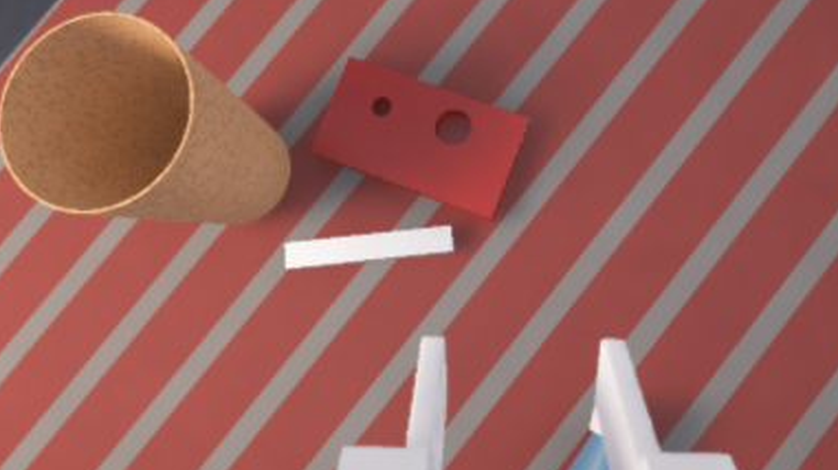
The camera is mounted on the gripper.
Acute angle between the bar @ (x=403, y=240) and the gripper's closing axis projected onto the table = 6 deg
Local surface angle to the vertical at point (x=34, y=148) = 3 deg
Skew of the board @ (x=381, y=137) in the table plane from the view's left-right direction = 22 deg
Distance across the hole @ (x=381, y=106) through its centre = 0.013 m
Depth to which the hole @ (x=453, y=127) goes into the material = 0.013 m
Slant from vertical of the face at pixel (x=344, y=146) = 90 deg
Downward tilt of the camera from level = 78 deg
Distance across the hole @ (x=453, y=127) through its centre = 0.024 m
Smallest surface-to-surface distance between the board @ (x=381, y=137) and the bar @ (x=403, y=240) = 0.013 m
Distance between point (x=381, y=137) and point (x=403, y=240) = 0.070 m
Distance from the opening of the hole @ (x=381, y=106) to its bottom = 0.013 m
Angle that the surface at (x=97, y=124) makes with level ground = 86 deg
